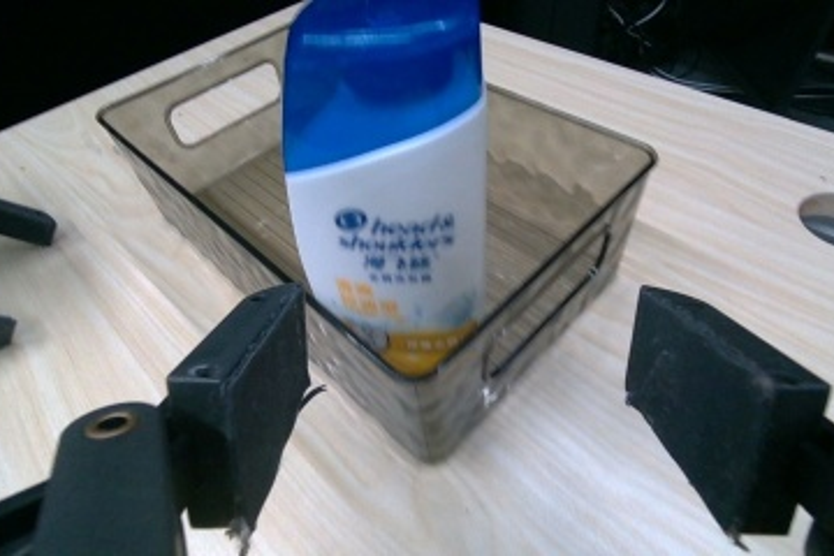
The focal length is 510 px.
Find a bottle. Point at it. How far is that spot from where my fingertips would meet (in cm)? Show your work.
Where the fingertips would meet: at (458, 307), depth ~ 11.2 cm
Bottle: at (383, 82), depth ~ 11.2 cm
Forward = object depth - fingertip depth = 11.2 - 11.2 = 0.0 cm
Right of the fingertips ~ -1.7 cm
Down from the fingertips ~ -5.0 cm
Straight-line distance = sqrt(forward**2 + right**2 + down**2) = sqrt(0.0**2 + (-1.7)**2 + (-5.0)**2) = 5.3 cm
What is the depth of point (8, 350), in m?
0.277
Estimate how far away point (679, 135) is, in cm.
34.7
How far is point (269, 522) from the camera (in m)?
0.206
